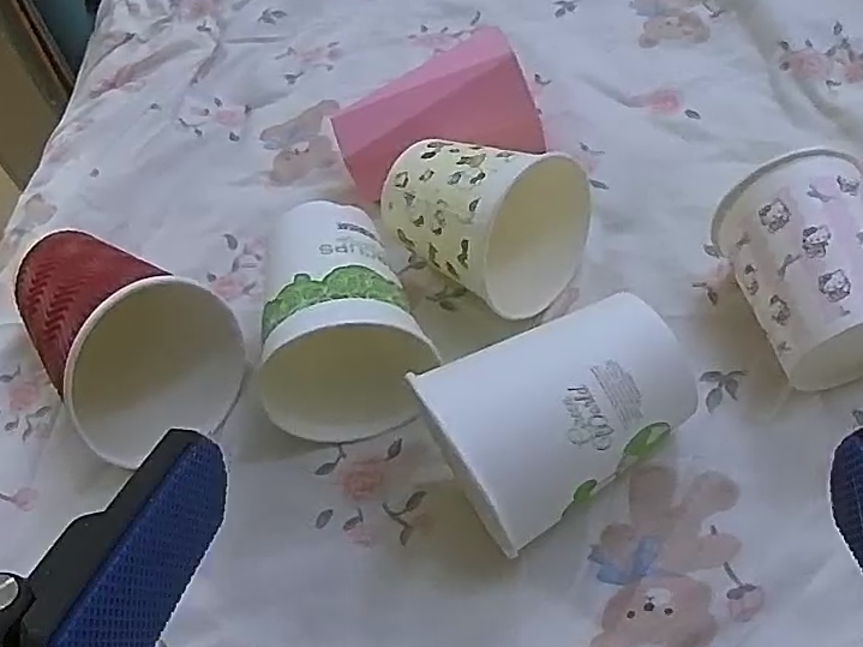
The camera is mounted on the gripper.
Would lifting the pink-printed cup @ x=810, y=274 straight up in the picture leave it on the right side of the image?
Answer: yes
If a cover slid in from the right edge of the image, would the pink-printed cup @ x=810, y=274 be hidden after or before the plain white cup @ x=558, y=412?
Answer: before
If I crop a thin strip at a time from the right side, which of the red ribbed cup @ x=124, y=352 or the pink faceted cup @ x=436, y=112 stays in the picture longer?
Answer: the red ribbed cup
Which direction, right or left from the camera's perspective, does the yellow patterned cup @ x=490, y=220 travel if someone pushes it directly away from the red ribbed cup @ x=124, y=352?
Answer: right
